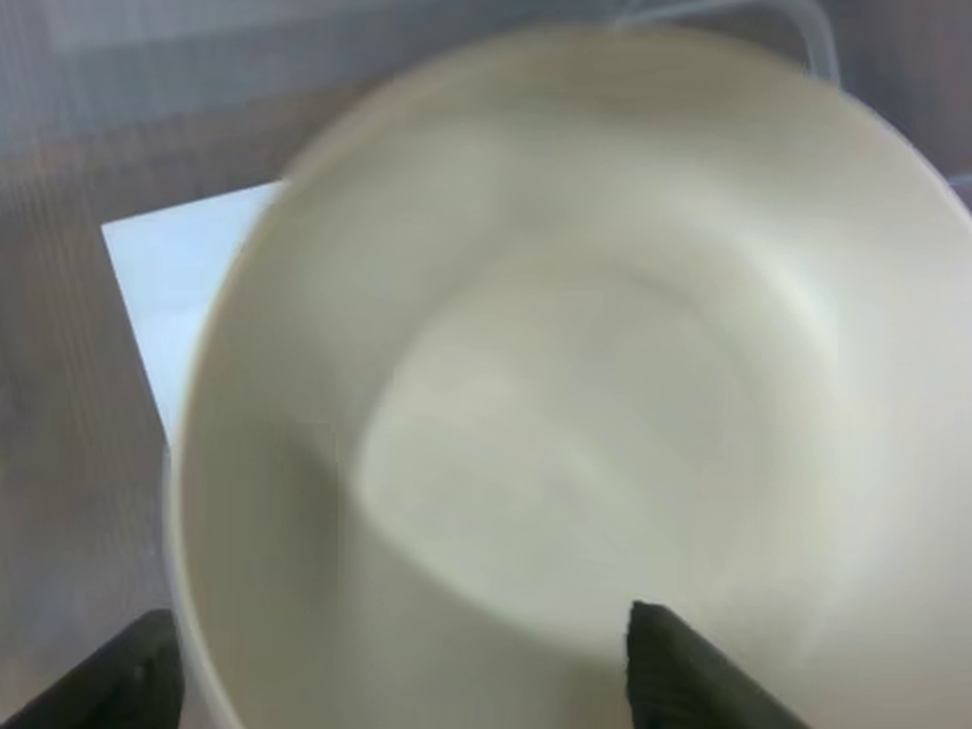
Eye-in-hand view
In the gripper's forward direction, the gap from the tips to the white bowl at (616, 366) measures 0.130 m.
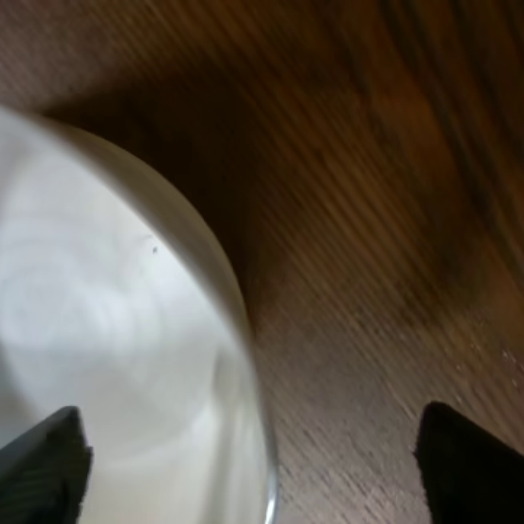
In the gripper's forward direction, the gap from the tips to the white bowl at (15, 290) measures 0.033 m.
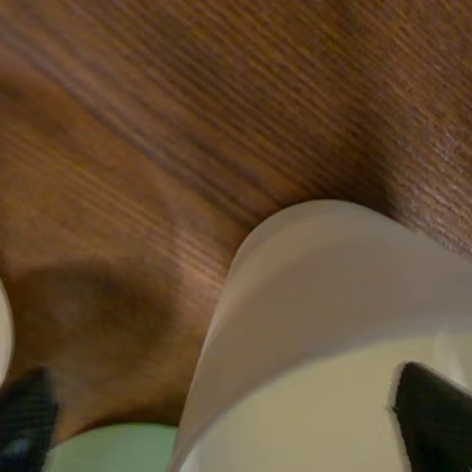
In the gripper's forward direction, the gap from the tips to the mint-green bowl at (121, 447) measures 0.026 m.
